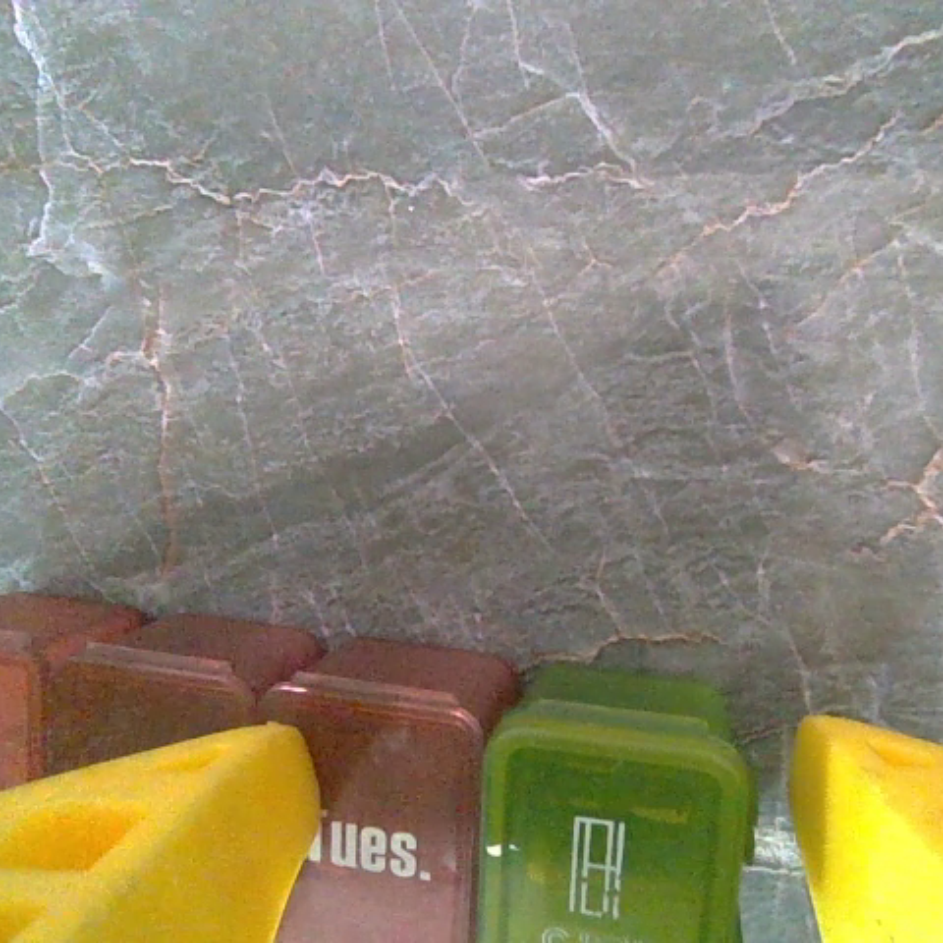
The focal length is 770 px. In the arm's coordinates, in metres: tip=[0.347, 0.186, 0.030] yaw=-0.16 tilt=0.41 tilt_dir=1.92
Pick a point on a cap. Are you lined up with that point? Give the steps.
Cap: at (397, 718)
Where the gripper would land: (545, 753)
Offset right in the image ~ -0.017 m
Offset up in the image ~ 0.005 m
Image right, in the arm's axes = (cos(yaw), sin(yaw)) = (cos(-0.16), sin(-0.16)) = (0.987, -0.159)
Image up, in the arm's axes = (-sin(yaw), cos(yaw)) = (0.159, 0.987)
Move = offset right * image right + offset up * image up = -0.017 * (0.987, -0.159) + 0.005 * (0.159, 0.987) = (-0.016, 0.008) m
Target = tip + move = (0.347, 0.186) + (-0.016, 0.008) = (0.331, 0.194) m
Distance to move = sqrt((-0.016)**2 + 0.008**2) = 0.018 m
Lined up (within 0.02 m)? 0.018 < 0.02, so yes
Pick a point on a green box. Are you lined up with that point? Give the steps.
Green box: at (619, 794)
Where the gripper would land: (545, 753)
Offset right in the image ~ 0.010 m
Offset up in the image ~ 0.001 m
Image right, in the arm's axes = (cos(yaw), sin(yaw)) = (cos(-0.16), sin(-0.16)) = (0.987, -0.159)
Image up, in the arm's axes = (-sin(yaw), cos(yaw)) = (0.159, 0.987)
Move = offset right * image right + offset up * image up = 0.010 * (0.987, -0.159) + 0.001 * (0.159, 0.987) = (0.010, -0.001) m
Target = tip + move = (0.347, 0.186) + (0.010, -0.001) = (0.357, 0.185) m
Distance to move = sqrt(0.010**2 + (-0.001)**2) = 0.010 m
Lined up (within 0.02 m)? 0.010 < 0.02, so yes
